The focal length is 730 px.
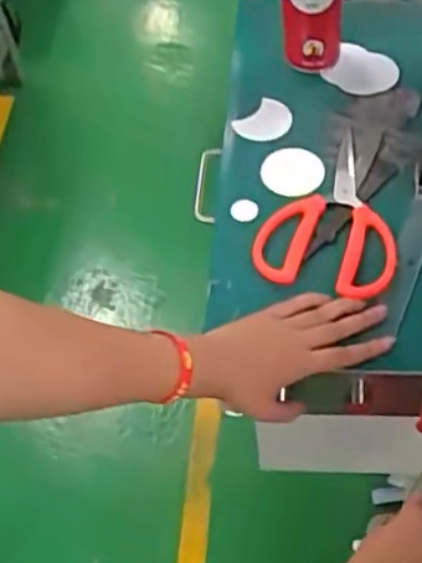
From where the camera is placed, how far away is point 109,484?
4.758 ft

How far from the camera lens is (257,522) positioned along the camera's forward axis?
1367mm

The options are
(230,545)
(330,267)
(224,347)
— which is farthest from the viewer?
(230,545)

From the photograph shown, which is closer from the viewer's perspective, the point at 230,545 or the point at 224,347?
the point at 224,347

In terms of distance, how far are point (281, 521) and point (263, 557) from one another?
0.077 metres

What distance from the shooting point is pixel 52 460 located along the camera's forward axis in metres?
1.489

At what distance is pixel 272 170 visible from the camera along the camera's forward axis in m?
0.761

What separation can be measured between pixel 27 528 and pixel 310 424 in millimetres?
706

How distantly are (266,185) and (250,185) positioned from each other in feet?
0.053

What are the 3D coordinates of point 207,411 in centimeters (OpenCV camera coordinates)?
(-0.6, 25.9, 144.5)

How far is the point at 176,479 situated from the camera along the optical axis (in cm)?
143.5

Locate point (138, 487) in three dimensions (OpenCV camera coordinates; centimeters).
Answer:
(-14.2, 40.9, 143.8)

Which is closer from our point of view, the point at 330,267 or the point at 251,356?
the point at 251,356

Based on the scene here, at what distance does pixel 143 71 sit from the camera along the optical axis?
224.5cm

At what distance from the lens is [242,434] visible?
141.0 centimetres

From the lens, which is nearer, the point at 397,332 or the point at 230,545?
the point at 397,332

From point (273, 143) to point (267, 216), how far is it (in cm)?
10.0

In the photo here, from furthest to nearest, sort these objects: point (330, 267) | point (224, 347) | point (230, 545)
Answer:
point (230, 545) > point (330, 267) > point (224, 347)

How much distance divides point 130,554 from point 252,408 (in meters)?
0.872

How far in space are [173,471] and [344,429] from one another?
0.554 meters

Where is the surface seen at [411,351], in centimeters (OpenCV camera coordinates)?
(17.5, 6.2, 62.2)

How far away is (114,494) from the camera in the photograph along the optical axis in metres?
1.440

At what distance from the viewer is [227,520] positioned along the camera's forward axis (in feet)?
4.566
